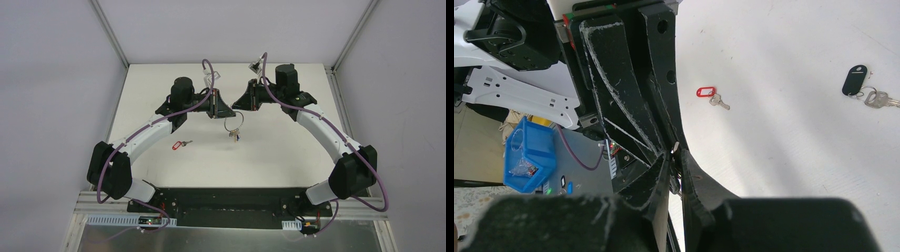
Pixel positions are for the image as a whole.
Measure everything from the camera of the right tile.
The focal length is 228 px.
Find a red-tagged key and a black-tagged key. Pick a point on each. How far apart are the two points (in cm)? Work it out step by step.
Red-tagged key: pixel (707, 93), depth: about 48.8 cm
Black-tagged key: pixel (856, 79), depth: about 32.5 cm
Offset across the image: about 19.4 cm
Depth offset = 48.8 - 32.5 = 16.3 cm
Distance = sqrt(offset across the image^2 + depth offset^2) = sqrt(19.4^2 + 16.3^2) = 25.3 cm
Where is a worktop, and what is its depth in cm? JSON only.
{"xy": [796, 158], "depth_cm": 34.7}
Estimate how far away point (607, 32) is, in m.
0.123
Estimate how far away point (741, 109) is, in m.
0.429
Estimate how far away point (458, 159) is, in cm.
205.5
